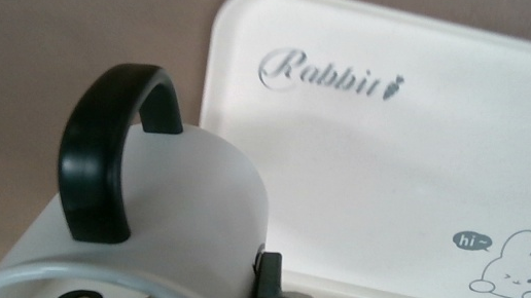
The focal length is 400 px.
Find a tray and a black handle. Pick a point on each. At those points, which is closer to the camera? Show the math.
Tray: at (427, 152), depth ≈ 25.7 cm
Black handle: at (130, 88), depth ≈ 11.4 cm
Depths: 11.4 < 25.7
Closer to the camera: black handle
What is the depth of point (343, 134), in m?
0.257
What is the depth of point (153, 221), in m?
0.123
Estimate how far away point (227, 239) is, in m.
0.136
